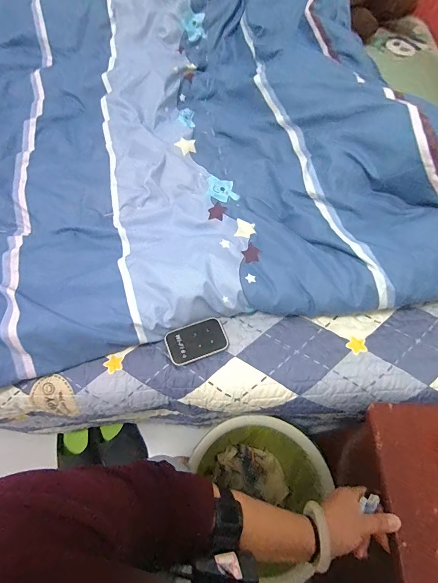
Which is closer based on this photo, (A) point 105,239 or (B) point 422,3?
(A) point 105,239

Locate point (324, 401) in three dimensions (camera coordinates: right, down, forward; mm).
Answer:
(171, 179, 529)

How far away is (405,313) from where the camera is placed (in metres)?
0.58

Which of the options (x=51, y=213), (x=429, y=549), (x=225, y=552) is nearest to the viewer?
(x=225, y=552)

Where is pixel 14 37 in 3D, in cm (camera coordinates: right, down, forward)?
(-54.0, -67.0, 84.9)

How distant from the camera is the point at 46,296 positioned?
0.52 metres

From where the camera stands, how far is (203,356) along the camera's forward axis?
531mm

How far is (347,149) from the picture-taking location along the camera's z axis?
0.55 metres

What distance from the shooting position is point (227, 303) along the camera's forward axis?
0.52 m

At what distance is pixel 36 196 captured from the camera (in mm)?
640

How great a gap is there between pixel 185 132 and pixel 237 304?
45.8cm

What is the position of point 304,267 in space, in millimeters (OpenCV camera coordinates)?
(140, -39, 541)

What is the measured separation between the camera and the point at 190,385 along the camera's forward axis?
20.34 inches

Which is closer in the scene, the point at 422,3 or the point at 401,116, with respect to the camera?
the point at 401,116

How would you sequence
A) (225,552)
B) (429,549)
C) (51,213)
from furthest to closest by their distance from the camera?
(51,213)
(429,549)
(225,552)

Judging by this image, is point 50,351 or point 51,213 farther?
point 51,213

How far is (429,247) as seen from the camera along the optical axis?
53.0cm

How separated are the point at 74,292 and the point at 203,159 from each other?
1.355ft

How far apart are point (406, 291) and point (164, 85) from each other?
70.5 centimetres

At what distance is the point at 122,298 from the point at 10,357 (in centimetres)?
18.7

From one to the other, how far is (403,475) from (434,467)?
0.04 meters

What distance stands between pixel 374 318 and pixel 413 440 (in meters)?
0.20

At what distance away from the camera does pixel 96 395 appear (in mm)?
516
